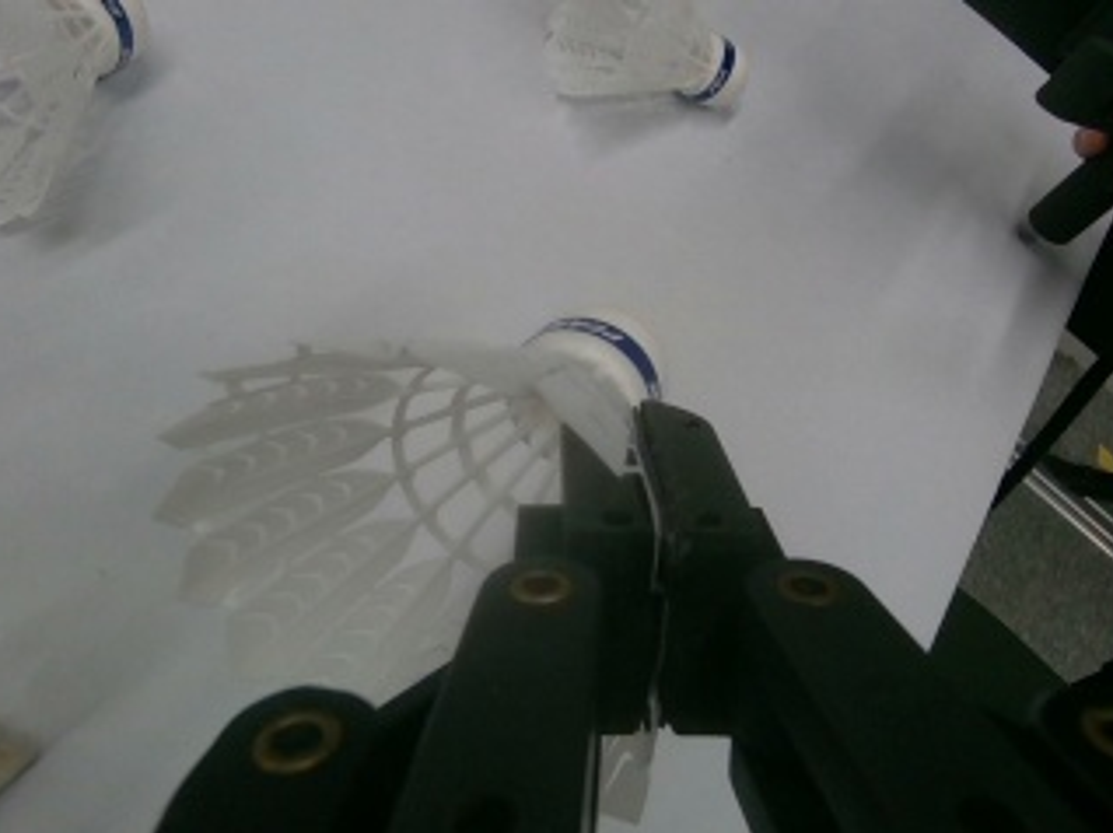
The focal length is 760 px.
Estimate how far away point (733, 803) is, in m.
0.193
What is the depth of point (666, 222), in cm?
28.2
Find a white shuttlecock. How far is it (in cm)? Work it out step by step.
Location: (631, 47)
Endpoints: (547, 43), (742, 56)
Size in the image = sqrt((742 - 547)^2 + (56 - 43)^2) = 195 px
Real size: about 7.8 cm
Distance = focal length * real size / size in the image = 760 * 7.8 / 195 = 30.4 cm
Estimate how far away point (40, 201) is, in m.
0.194
